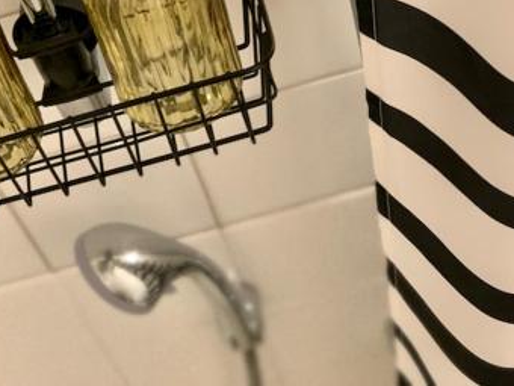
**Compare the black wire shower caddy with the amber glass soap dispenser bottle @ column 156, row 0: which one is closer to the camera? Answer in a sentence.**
Pretty sure it's the amber glass soap dispenser bottle.

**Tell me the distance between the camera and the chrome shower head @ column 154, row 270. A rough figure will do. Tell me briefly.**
Looks like 108 cm.

